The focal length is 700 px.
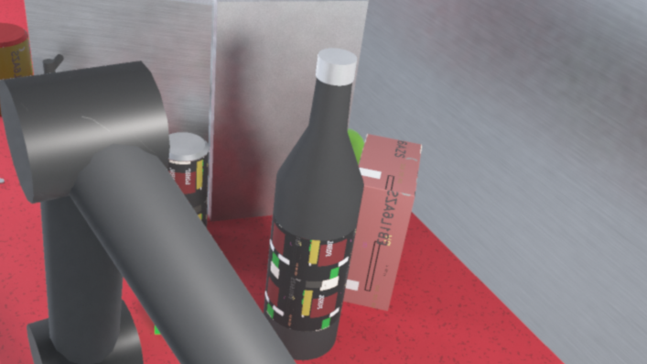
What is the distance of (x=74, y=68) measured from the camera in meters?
0.722

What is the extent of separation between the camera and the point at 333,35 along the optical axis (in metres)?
0.747

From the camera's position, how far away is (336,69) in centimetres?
52.9

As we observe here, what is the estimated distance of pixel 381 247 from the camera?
0.702 meters

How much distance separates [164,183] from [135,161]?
0.052 feet

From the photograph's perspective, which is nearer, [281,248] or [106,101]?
[106,101]

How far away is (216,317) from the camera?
303 mm

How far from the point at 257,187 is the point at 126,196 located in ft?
1.723

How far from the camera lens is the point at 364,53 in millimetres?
1373

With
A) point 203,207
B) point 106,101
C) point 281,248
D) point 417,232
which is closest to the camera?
point 106,101

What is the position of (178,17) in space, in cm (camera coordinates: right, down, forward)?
(-14.1, -16.0, 68.8)

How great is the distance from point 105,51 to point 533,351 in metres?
0.534

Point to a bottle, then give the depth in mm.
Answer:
(315,218), 580 mm

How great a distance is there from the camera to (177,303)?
303 millimetres

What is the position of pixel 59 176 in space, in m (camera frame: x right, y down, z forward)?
(-0.113, -0.002, 0.302)

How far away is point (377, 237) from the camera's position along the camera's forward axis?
2.285 feet

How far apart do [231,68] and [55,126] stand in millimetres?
446

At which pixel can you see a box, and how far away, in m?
(382, 218), 0.683 m

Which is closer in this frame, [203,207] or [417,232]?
[203,207]
